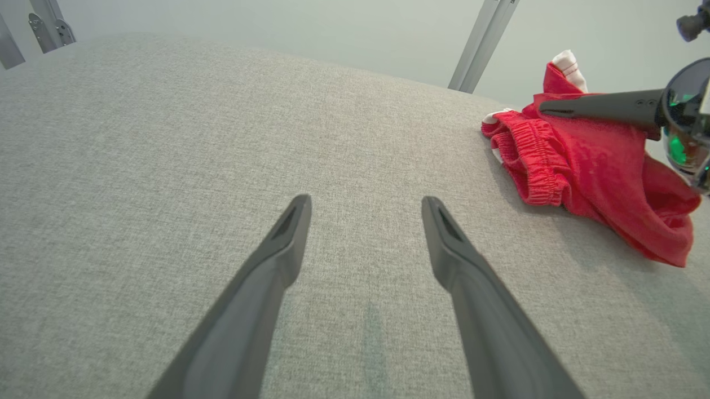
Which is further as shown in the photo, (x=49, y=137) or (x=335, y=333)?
(x=49, y=137)

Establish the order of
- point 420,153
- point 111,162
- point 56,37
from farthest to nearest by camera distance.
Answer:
1. point 56,37
2. point 420,153
3. point 111,162

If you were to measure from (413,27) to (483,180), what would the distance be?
1.707 feet

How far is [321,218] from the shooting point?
181 mm

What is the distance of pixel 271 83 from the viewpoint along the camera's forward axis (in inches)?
11.40

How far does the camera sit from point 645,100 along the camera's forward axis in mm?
163

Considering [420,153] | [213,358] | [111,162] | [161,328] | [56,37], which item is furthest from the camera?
[56,37]

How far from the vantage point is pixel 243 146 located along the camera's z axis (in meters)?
0.21

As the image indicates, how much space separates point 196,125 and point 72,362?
0.557ft

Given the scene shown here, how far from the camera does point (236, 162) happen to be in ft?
0.66

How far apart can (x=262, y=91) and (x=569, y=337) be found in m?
0.32

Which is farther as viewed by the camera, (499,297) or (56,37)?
(56,37)

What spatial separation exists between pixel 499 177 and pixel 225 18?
687mm

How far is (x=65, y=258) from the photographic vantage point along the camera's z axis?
13.7 centimetres

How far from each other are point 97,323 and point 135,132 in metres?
0.14

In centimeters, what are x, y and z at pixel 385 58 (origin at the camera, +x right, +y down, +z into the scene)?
(7.4, -34.3, 65.4)

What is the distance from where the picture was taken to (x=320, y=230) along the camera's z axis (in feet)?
0.57

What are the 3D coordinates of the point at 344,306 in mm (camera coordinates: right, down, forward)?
(-5, 58, 150)

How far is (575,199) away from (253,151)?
0.25m

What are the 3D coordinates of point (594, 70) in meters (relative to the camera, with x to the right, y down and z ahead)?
(0.594, -0.319, 0.644)

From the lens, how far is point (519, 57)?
0.64 m

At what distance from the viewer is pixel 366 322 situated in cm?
14.7

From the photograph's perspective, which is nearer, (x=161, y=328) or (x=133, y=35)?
(x=161, y=328)
